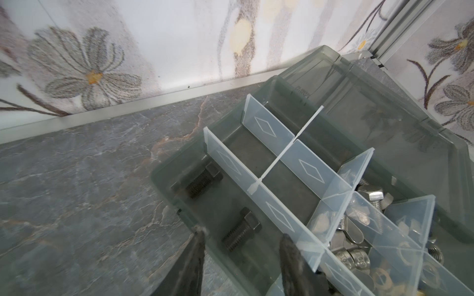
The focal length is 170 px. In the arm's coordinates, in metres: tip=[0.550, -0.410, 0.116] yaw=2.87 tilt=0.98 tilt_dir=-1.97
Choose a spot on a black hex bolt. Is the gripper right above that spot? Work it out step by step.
Black hex bolt: pixel (247, 227)
Going straight down, the gripper lands at: (226, 243)
Offset right in the image: about 0.020 m
Offset up in the image: about 0.013 m
Image right, in the arm's axes = (cos(yaw), sin(yaw)) = (cos(2.87), sin(2.87)) = (-0.963, 0.268)
Image up, in the arm's axes = (-sin(yaw), cos(yaw)) = (-0.268, -0.963)
Move = offset right * image right + offset up * image up = 0.020 * (-0.963, 0.268) + 0.013 * (-0.268, -0.963) = (-0.023, -0.007) m
New position = tip + move = (0.550, -0.410) + (-0.023, -0.007) = (0.527, -0.417) m
Distance to move = sqrt((-0.023)^2 + (-0.007)^2) = 0.024 m
Lined up (within 0.02 m)? 0.024 >= 0.02, so no
